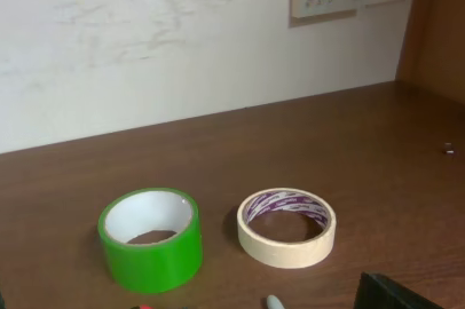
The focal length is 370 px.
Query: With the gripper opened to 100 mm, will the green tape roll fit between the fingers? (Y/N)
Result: Y
